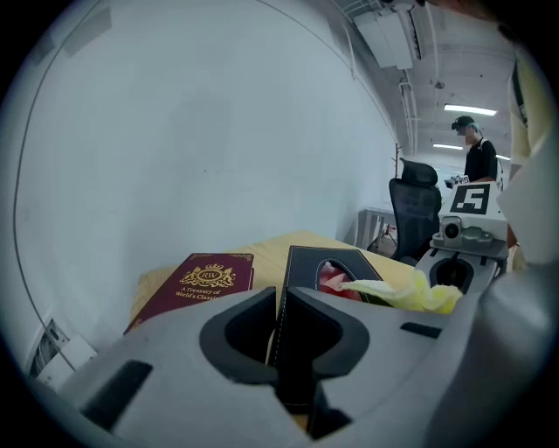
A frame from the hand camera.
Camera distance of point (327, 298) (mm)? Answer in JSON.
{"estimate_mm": 81}
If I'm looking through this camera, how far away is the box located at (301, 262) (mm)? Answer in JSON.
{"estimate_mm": 168}
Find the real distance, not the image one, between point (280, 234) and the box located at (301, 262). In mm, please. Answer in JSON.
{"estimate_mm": 397}
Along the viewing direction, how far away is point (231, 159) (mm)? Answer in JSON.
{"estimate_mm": 400}
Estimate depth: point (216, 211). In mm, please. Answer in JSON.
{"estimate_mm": 404}
